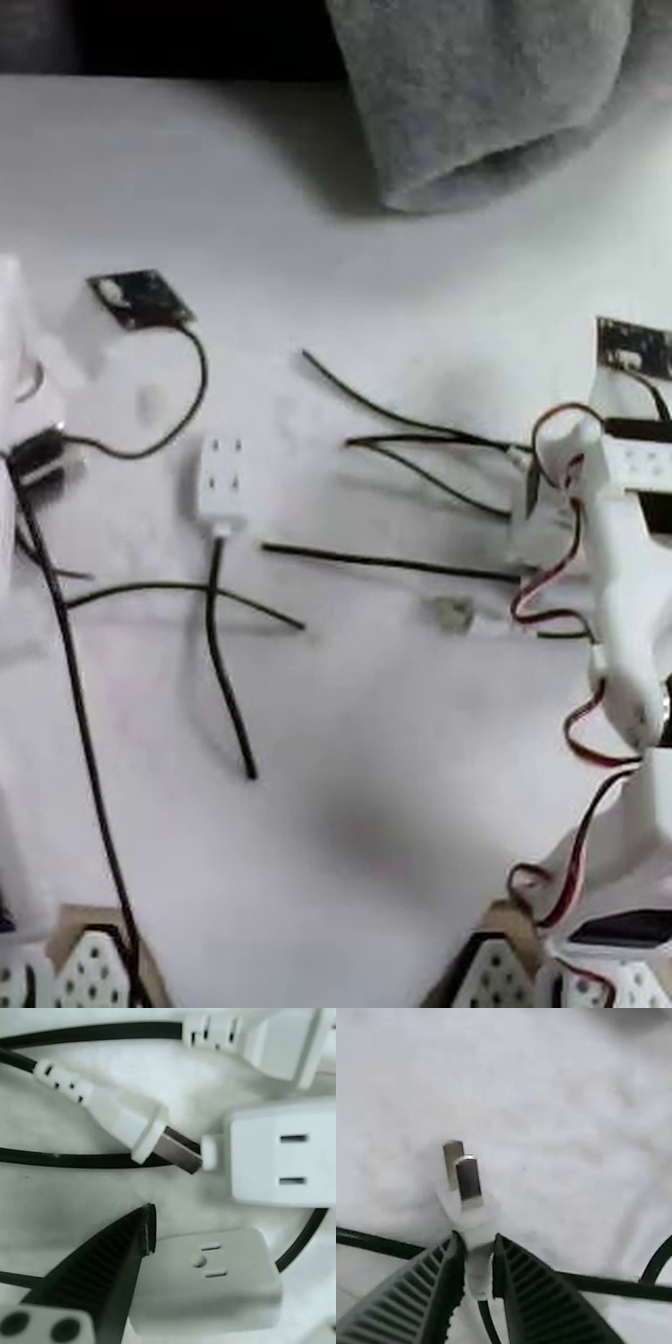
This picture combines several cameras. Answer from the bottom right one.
How do the spot at pixel [599, 1022] and the spot at pixel [590, 1244] compare, which is closer to the camera? -> I'd say the spot at pixel [599, 1022].
What is the distance between the camera and the white table at [344, 1067]? Measure in metres. -> 0.107 meters, roughly.
For this image, determine the depth of the spot at pixel [613, 1156]. Measure in metres. -> That's 0.136 meters.
From the camera, how far is the spot at pixel [426, 1166]? Measure in metres. -> 0.125 meters from the camera.
Depth reading at the spot at pixel [429, 1170]? Measure in metres. -> About 0.126 meters.
What is the direct line distance between the white table at [344, 1067] and the spot at pixel [590, 1244]? Measure in metres. -> That's roughly 0.102 meters.
